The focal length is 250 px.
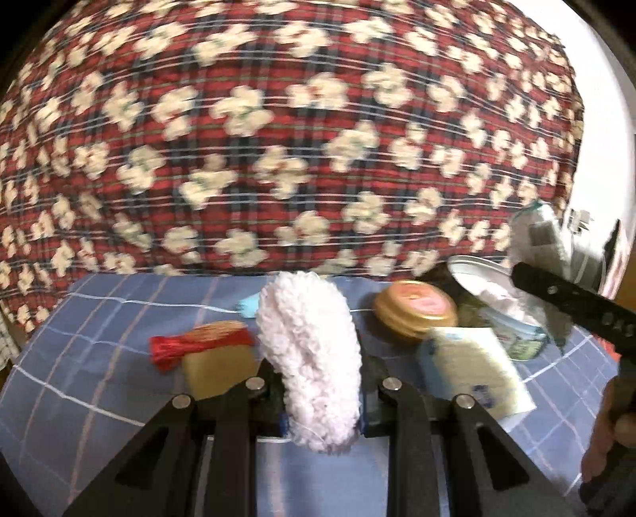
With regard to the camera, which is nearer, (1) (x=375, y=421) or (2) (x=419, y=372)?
(1) (x=375, y=421)

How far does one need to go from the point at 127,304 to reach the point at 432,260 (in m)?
0.554

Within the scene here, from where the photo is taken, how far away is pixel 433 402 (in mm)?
71

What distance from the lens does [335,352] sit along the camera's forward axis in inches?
3.25

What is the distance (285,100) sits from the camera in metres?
0.255

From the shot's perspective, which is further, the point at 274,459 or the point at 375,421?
the point at 274,459

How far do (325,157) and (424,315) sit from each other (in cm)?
24.4

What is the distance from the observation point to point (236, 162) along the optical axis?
0.944 ft

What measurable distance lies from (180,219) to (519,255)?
0.391 m

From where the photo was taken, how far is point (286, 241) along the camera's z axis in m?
0.369

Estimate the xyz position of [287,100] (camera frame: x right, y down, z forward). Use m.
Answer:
(-0.042, -0.224, 0.256)

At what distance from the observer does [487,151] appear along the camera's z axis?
0.357 m

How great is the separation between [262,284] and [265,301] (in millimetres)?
293

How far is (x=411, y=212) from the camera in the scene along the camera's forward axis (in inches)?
15.37

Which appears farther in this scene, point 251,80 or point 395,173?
point 395,173

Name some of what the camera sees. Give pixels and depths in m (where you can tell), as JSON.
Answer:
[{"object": "red plaid quilt", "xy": [278, 139], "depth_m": 0.282}, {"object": "red pouch", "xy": [198, 344], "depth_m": 0.197}, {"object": "pale box", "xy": [473, 370], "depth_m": 0.187}, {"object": "blue checked sheet", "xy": [99, 350]}, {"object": "gold-lidded jar", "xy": [415, 310], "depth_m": 0.280}]

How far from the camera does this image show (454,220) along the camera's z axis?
0.428 m

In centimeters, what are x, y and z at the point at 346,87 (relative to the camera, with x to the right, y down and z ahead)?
(3.5, -25.3, 26.0)
